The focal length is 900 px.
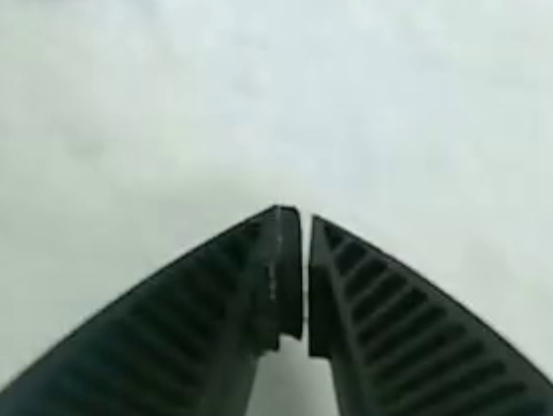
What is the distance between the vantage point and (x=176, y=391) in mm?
99

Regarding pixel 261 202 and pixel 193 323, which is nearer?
pixel 193 323

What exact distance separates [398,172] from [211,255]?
0.103ft

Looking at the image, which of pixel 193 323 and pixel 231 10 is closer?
pixel 193 323

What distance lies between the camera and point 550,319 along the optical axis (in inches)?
5.12

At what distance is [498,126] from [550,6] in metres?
0.019

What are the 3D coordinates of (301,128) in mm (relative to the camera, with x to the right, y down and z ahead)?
(4, -12, 136)

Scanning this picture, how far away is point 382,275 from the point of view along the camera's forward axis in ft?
0.377

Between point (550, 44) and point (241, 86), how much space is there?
46 millimetres

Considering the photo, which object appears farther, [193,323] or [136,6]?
[136,6]

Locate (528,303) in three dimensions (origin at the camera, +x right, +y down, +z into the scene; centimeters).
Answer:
(3.6, 1.4, 13.1)

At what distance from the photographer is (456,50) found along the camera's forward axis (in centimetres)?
13.1

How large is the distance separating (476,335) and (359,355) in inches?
0.53

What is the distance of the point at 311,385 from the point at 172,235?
0.030 m

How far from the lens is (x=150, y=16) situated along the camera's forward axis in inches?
5.50

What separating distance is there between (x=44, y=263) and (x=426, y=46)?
0.222 feet

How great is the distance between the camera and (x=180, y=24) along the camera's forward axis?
5.46 inches

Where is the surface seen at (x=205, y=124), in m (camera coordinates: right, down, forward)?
(-0.011, -0.013, 0.139)

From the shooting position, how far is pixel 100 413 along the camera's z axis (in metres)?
0.096

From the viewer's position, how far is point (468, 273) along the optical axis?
0.433 feet

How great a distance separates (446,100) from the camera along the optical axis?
0.131m
